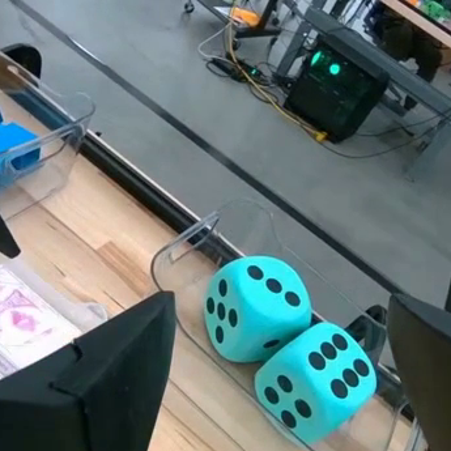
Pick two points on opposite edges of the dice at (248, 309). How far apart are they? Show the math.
True span ≈ 10.6 cm
Endpoints: (211, 339), (296, 273)
Span in pixels = √((296 - 211)² + (339 - 273)²) = 108 px
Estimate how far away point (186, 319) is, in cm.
44.3
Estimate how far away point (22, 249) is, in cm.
41.7
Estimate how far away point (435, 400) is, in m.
0.084
